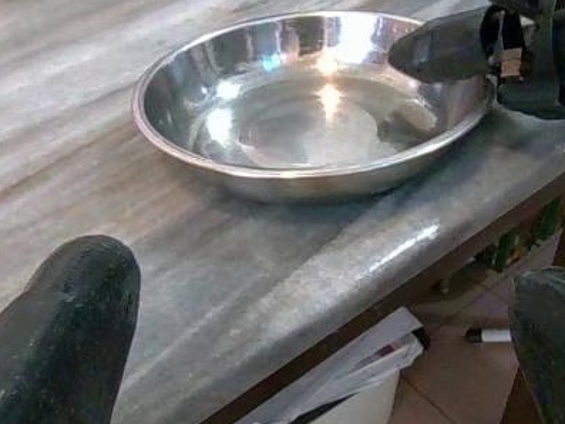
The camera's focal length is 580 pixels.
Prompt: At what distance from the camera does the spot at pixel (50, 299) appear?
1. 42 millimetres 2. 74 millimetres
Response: 2.

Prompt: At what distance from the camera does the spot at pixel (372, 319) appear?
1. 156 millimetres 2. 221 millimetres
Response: 2.

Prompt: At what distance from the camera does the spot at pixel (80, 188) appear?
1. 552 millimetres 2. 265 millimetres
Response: 2.

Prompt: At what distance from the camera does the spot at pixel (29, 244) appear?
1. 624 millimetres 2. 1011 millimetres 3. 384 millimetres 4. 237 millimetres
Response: 4.

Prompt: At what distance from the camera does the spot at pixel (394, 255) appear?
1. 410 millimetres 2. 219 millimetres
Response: 2.

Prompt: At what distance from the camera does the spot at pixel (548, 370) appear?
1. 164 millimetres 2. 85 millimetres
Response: 2.

